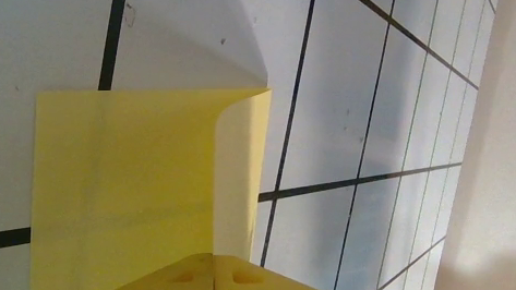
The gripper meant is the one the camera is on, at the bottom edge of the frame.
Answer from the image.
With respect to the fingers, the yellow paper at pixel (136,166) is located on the left.
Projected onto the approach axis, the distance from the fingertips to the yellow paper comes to 3.5 cm.
